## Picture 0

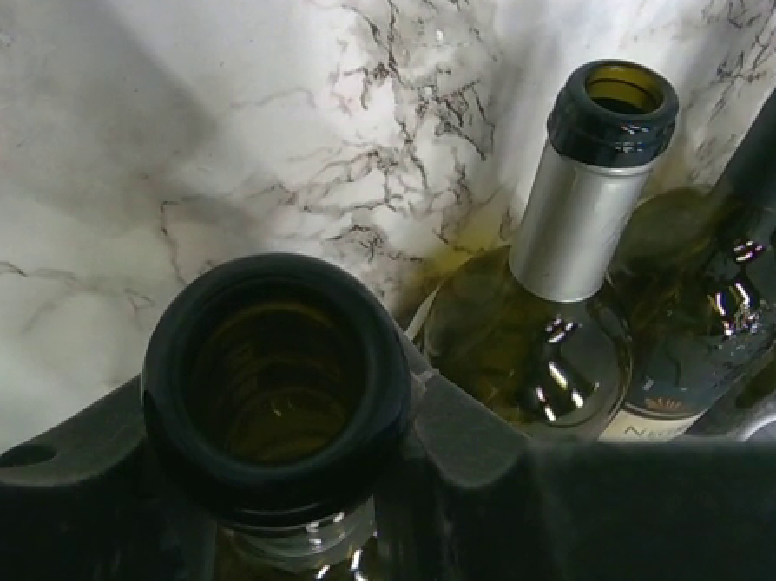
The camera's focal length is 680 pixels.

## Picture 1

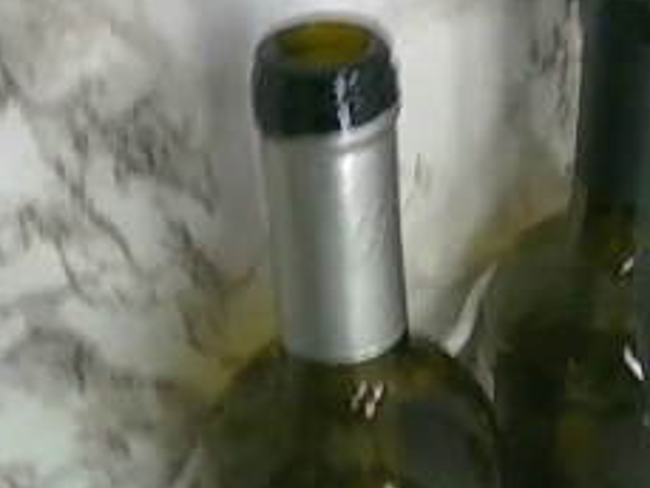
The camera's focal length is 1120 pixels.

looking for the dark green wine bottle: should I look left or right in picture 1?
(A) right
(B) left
A
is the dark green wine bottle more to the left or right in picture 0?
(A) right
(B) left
A
